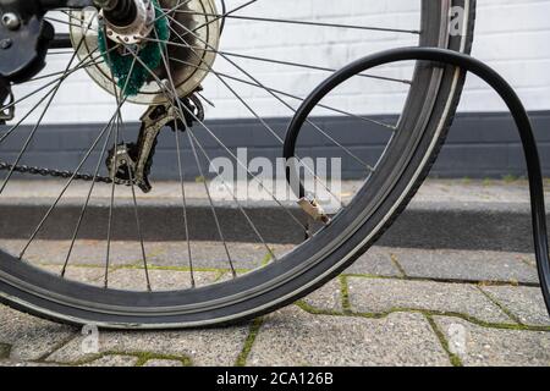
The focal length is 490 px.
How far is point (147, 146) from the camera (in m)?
0.528
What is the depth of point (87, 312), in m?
0.498
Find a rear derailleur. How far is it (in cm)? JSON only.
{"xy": [146, 144], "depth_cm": 52.7}
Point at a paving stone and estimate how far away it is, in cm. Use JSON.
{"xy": [345, 340], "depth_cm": 48.4}
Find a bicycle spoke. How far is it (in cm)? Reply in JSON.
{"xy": [304, 22], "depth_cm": 51.4}
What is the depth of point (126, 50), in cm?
49.0
